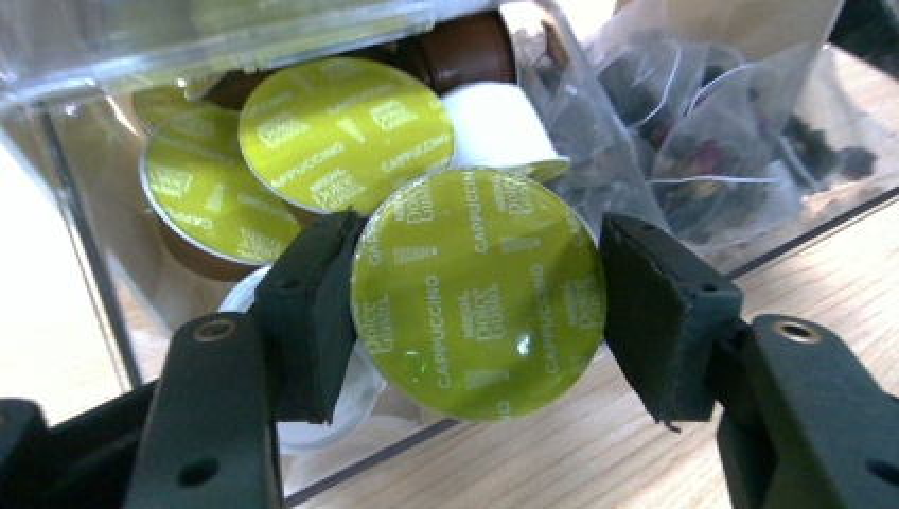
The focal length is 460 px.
Prompt: Would you say the yellow-green foil lid seen at x=478, y=291 is wider than 0.03 m?
Response: yes

